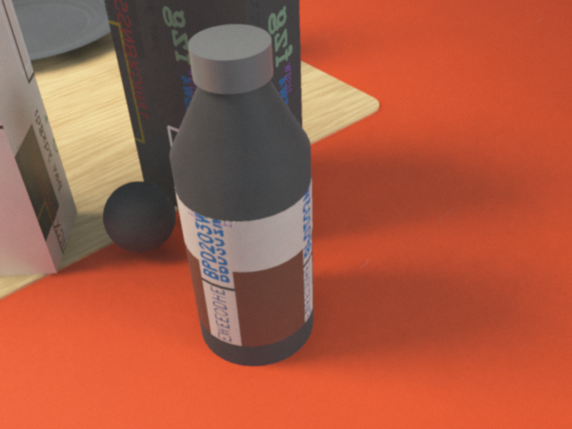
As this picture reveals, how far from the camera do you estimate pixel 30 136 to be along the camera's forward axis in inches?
12.99

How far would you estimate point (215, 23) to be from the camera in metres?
0.295

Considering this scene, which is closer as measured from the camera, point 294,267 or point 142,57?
point 294,267

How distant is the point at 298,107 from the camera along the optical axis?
34.6 cm

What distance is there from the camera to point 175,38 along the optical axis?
31.6 centimetres

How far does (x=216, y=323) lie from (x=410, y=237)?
0.441ft

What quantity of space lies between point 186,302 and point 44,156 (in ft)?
0.358

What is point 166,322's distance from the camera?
33.1cm

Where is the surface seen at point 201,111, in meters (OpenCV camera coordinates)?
(-0.031, -0.038, 0.239)

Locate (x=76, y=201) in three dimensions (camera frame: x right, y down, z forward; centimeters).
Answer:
(-13.2, -0.8, 40.9)

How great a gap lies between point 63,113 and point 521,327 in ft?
1.179

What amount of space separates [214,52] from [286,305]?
0.117 metres

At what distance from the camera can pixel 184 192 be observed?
0.253 m

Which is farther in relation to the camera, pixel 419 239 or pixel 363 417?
pixel 419 239

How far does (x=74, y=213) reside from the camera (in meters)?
0.392

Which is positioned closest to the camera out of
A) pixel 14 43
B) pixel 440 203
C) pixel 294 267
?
pixel 294 267

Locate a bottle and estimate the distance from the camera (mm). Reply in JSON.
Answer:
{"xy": [244, 201], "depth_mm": 244}

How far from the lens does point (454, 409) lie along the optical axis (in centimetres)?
28.6
